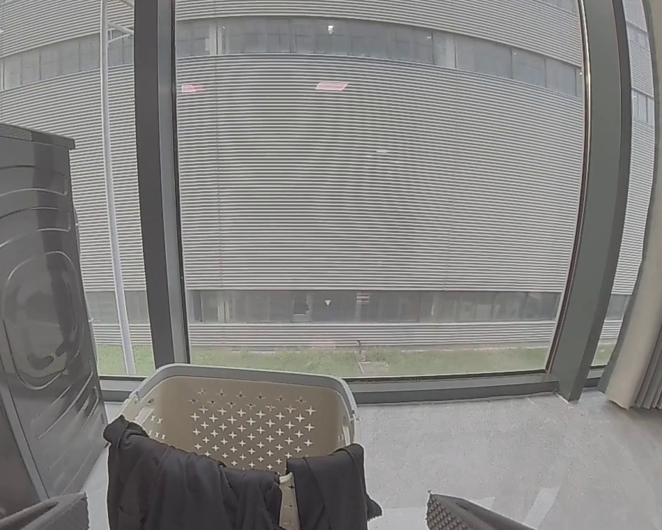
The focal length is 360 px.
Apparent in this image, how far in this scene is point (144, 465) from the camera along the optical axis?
0.387 m

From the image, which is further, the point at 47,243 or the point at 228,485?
the point at 47,243

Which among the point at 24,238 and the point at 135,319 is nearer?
the point at 24,238

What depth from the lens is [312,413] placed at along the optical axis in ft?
2.179

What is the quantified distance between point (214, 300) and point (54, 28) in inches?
40.41

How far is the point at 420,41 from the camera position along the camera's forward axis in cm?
105.7

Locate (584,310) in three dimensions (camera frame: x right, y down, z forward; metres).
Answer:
(0.944, 0.138, 1.240)

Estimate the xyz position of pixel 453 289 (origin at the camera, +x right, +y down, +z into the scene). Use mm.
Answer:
(418, 75, 1243)

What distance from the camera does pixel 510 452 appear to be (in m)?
0.958

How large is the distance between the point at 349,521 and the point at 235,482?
15.9cm

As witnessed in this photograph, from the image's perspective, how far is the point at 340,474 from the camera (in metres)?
0.413

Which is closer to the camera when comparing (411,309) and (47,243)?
(47,243)

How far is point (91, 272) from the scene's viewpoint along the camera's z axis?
994mm

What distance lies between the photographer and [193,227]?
1.043 m

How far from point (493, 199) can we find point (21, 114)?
1549mm

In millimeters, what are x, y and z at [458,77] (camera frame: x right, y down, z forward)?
(417, -591, 1103)

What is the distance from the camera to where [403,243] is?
1177 millimetres

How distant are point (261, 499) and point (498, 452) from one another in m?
0.839

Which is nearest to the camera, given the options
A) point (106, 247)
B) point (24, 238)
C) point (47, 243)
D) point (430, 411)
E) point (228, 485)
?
point (228, 485)

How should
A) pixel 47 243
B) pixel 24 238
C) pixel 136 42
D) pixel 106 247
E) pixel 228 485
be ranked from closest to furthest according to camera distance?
pixel 228 485 < pixel 24 238 < pixel 47 243 < pixel 136 42 < pixel 106 247

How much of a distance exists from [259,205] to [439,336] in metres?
0.756

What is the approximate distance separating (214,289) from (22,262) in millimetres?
624

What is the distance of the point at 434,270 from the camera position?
121.6cm
